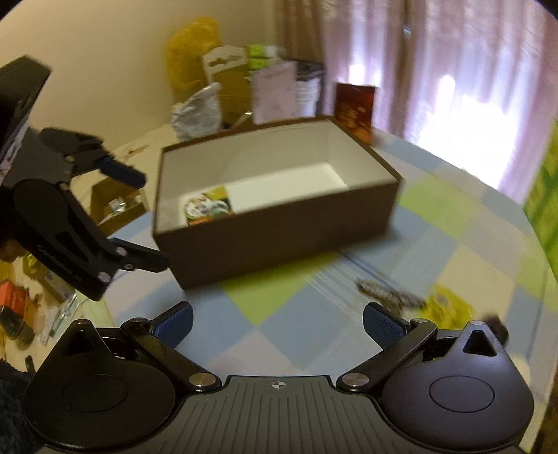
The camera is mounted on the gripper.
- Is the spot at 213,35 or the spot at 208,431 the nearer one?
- The spot at 208,431.
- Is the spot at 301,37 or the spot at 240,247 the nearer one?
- The spot at 240,247.
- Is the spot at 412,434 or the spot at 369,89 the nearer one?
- The spot at 412,434.
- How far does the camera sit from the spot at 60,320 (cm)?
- 58.8 cm.
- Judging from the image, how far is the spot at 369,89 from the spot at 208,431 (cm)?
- 63.2 cm.
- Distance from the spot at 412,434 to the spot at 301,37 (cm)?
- 207.4 cm.
